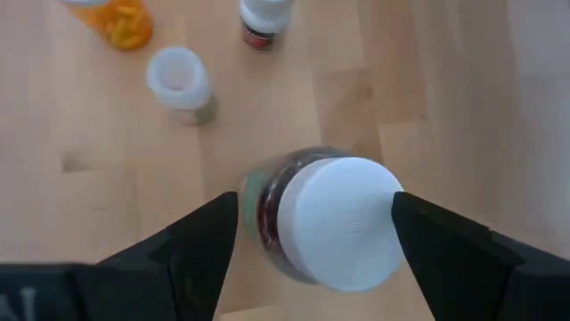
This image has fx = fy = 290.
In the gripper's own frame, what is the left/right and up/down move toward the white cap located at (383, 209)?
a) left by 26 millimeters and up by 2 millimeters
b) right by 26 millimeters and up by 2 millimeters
b)
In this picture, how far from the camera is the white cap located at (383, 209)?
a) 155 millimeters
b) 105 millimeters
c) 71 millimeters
b)
